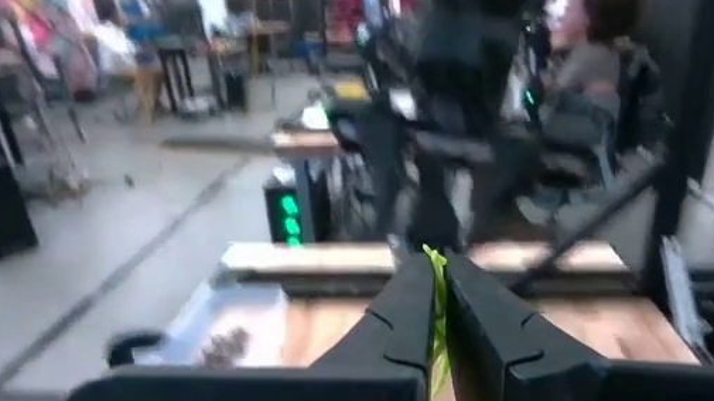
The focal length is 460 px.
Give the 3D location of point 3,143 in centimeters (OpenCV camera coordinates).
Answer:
(-268.5, -43.8, 371.6)

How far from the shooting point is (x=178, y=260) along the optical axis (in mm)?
2793

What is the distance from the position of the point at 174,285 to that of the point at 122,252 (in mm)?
640

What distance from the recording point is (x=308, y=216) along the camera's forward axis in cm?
204.6

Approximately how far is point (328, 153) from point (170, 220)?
6.505 ft

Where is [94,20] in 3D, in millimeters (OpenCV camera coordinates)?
(-2826, -1950, 5168)

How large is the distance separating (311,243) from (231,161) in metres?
2.652

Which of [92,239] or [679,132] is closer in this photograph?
[679,132]

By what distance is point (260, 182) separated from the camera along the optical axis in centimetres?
394.7

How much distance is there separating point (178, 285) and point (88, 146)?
3.504m

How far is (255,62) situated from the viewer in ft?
18.681

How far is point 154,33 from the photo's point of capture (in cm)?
560.5

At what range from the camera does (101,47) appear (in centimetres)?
531.1

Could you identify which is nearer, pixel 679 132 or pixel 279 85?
pixel 679 132

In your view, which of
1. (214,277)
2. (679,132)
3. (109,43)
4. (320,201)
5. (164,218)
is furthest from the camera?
(109,43)

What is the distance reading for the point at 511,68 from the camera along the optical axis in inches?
11.25

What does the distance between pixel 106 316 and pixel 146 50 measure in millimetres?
4236

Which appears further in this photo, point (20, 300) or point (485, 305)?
point (20, 300)

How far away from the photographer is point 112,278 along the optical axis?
2.645 m

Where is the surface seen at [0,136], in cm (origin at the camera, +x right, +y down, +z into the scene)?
(-268.7, -48.8, 369.0)

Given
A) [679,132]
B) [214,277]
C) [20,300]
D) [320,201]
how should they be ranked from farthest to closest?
[20,300] > [320,201] > [214,277] > [679,132]

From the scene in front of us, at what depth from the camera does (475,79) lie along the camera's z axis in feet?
0.930

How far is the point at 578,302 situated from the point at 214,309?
586mm
